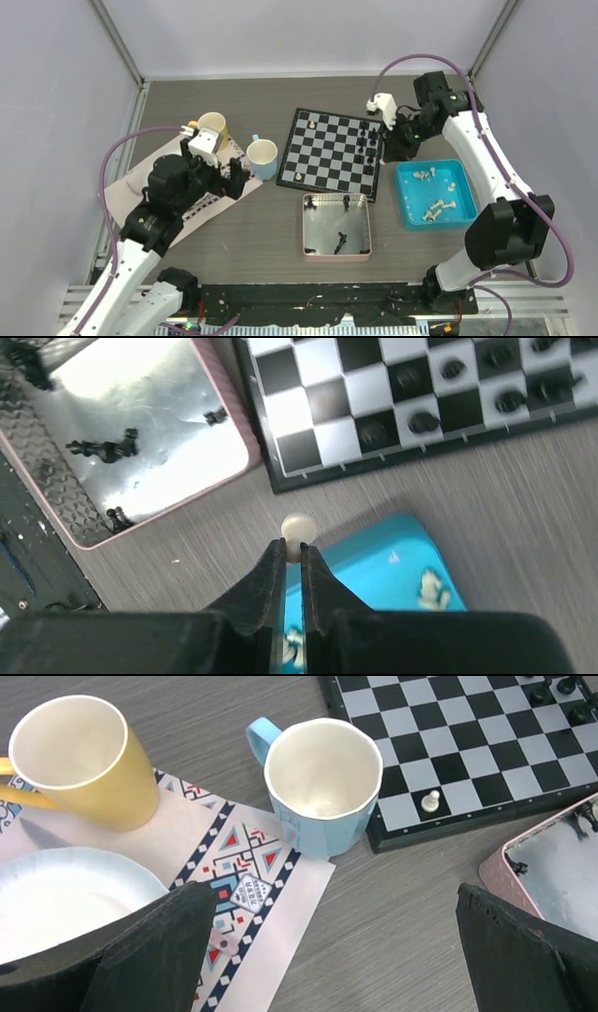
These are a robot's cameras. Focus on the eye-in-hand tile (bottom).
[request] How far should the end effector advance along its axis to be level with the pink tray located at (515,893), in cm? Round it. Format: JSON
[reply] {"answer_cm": 10}
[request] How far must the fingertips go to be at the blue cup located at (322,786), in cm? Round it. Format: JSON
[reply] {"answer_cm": 24}
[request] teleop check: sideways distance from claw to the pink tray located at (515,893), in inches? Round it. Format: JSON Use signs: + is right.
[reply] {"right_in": 6}
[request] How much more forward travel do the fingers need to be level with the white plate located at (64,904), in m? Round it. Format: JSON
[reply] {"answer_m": 0.10}
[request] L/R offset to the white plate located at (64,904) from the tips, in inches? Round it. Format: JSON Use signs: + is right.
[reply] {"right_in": -9}
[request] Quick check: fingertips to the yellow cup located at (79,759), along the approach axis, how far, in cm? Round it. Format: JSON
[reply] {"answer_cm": 20}
